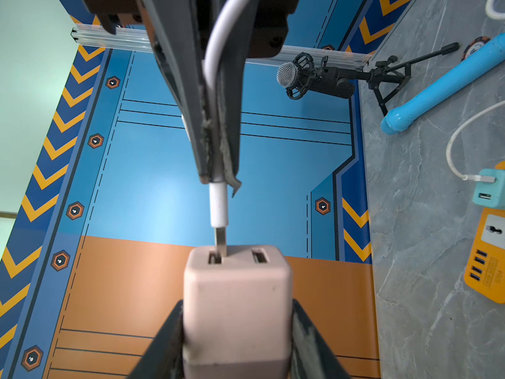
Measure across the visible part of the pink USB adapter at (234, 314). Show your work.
True size ~ 3.8 cm
Edge pixels: (183, 314), (291, 314)
Size in pixels = 291 - 183 = 108 px
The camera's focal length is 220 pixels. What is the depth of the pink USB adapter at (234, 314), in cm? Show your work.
Depth = focal length * true size / size in pixels = 220 * 3.8 / 108 = 7.7 cm
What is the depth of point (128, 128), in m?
0.65
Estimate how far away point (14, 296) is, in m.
0.51
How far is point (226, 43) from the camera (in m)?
0.07
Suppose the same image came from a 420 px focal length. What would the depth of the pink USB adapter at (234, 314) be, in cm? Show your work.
Depth = focal length * true size / size in pixels = 420 * 3.8 / 108 = 14.8 cm
